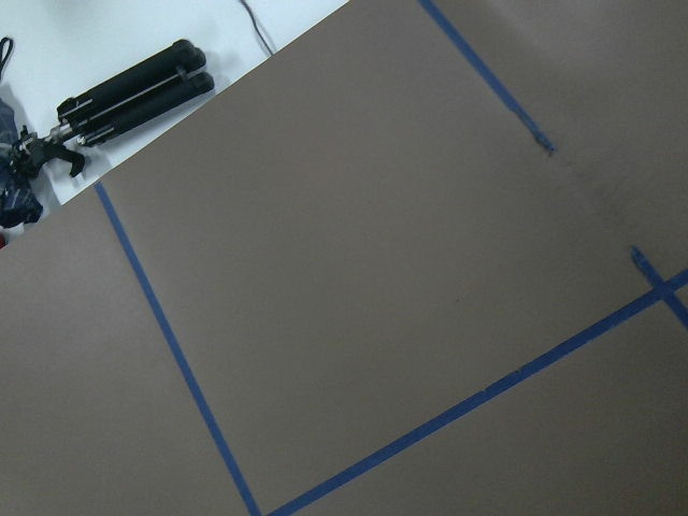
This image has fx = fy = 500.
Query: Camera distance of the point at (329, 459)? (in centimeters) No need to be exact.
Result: The camera is 45 cm from the point at (329, 459).
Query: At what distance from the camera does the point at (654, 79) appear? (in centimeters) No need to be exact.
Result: Approximately 43 cm.
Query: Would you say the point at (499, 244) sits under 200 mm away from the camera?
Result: No
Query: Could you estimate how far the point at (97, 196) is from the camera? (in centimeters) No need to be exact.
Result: That's 55 cm.
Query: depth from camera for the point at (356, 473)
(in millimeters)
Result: About 438 mm.
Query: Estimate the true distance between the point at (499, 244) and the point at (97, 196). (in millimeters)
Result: ~426 mm
